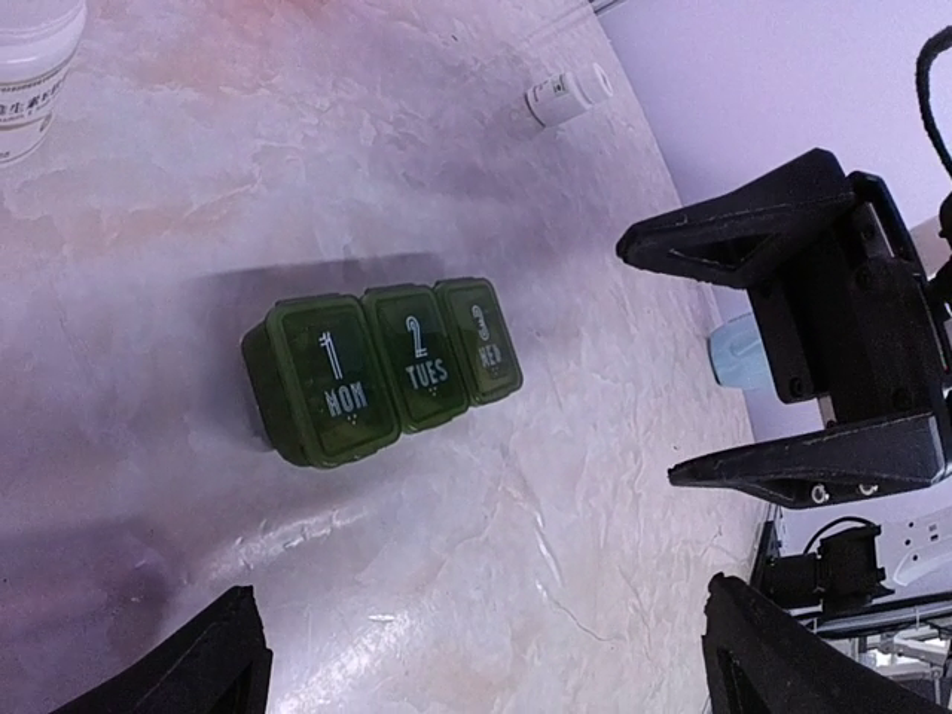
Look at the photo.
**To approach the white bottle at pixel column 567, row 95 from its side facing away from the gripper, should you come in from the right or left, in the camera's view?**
Right

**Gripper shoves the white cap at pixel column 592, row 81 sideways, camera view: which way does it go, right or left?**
Right

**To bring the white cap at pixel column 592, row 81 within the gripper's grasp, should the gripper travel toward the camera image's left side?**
No

